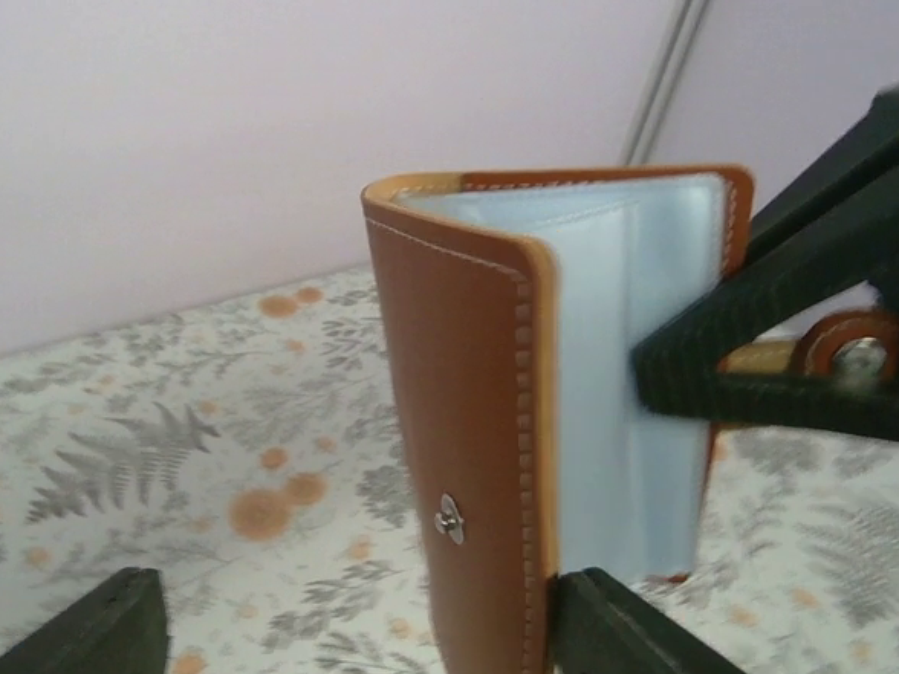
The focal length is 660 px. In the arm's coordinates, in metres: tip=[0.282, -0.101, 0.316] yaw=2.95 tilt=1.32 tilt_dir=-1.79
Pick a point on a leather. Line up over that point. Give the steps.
Leather: at (468, 283)
Spot straight below the gripper: below the picture
Error right in the picture ≈ 0.011 m
Error up in the picture ≈ 0.027 m
Picture right, in the arm's axes = (cos(yaw), sin(yaw)) = (cos(2.95), sin(2.95)) = (-0.982, 0.190)
Picture up, in the arm's axes = (-sin(yaw), cos(yaw)) = (-0.190, -0.982)
Move = error right × picture right + error up × picture up = 0.011 × (-0.982, 0.190) + 0.027 × (-0.190, -0.982) = (-0.016, -0.024) m
Target = tip + move = (0.282, -0.101) + (-0.016, -0.024) = (0.266, -0.125) m
Distance to move = √((-0.016)² + (-0.024)²) = 0.029 m
Lined up already (within 0.02 m)? 0.029 ≥ 0.02, so no
